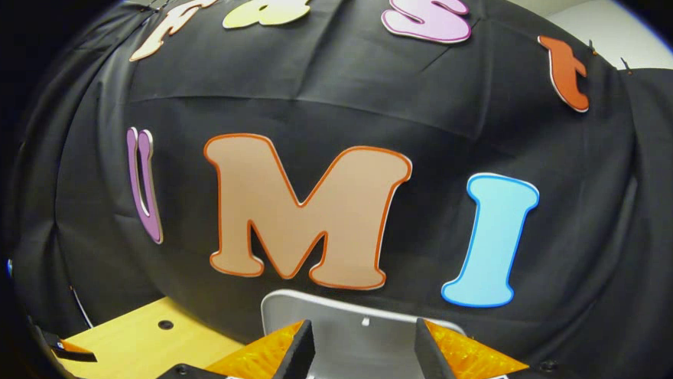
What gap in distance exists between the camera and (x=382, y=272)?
398mm

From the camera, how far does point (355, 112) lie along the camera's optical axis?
0.379 m

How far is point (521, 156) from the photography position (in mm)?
361

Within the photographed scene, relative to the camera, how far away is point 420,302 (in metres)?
0.387

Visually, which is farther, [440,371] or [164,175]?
[164,175]

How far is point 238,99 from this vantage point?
1.297 feet

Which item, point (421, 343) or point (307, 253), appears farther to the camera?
point (307, 253)

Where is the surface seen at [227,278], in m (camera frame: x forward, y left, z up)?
(0.446, 0.235, -0.199)

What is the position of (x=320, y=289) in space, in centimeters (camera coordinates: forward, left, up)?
(41.8, 3.3, -20.5)

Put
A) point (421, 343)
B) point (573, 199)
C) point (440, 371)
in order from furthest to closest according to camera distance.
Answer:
point (573, 199) > point (421, 343) > point (440, 371)

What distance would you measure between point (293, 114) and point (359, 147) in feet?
0.416

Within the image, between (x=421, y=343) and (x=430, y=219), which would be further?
(x=430, y=219)

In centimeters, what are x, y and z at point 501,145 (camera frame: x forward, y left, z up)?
(36.7, -29.3, 10.3)

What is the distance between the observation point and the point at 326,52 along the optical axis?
1.256 feet

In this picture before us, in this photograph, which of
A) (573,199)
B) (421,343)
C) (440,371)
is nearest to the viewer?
(440,371)

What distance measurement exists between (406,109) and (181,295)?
72.5 centimetres

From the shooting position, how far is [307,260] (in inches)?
16.11

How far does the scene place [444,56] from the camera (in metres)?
0.366

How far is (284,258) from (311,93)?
1.058 feet

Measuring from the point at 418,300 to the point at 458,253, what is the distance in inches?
4.86

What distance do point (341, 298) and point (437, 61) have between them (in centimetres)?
53.6

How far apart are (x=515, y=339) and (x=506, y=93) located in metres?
0.591

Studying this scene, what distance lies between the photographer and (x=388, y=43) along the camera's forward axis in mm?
375
